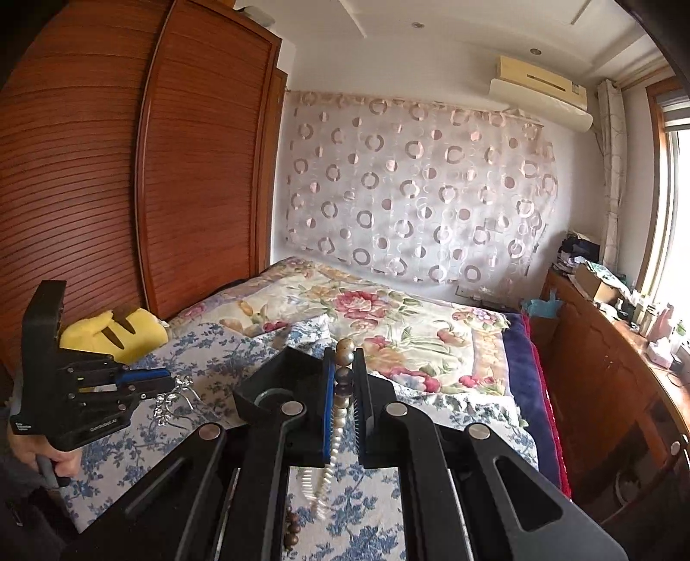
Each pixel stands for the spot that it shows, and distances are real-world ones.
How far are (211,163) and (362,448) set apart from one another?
124.4cm

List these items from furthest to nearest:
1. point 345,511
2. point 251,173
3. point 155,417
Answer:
point 251,173, point 155,417, point 345,511

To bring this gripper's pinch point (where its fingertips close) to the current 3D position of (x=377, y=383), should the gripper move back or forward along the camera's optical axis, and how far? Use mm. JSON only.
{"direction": "back", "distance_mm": 34}

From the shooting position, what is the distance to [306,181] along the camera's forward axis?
2.176 m

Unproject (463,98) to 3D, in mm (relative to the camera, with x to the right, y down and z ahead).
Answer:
(930, -1491, 1502)

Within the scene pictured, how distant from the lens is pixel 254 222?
1399 mm

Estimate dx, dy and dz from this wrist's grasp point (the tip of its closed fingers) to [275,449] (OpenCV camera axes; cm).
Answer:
(-2.0, 0.6, -6.8)

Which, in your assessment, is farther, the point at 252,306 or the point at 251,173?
the point at 251,173

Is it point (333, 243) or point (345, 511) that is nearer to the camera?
point (345, 511)

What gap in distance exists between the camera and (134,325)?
577mm

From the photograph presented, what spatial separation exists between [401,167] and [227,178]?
133.6 centimetres

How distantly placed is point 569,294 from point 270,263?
2602mm

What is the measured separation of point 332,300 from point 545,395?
1.069 metres

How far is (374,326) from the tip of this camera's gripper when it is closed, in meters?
1.019

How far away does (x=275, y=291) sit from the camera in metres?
1.236

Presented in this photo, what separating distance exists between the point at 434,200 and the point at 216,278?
5.303 ft

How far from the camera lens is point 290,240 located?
7.959 feet

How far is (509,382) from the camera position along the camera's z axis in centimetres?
82.4

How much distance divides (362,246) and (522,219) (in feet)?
4.452

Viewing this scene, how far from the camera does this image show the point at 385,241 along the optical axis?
2.135 metres

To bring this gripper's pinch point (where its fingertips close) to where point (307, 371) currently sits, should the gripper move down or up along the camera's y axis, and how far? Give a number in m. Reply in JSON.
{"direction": "down", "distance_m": 0.088}

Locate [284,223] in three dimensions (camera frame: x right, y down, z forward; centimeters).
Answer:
(-55.0, -62.7, 238.9)

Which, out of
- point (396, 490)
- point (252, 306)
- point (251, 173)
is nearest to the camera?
point (396, 490)

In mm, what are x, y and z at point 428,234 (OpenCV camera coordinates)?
(668, -449, 1996)

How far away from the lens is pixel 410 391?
0.763 m

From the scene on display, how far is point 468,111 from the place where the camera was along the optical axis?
1.519 metres
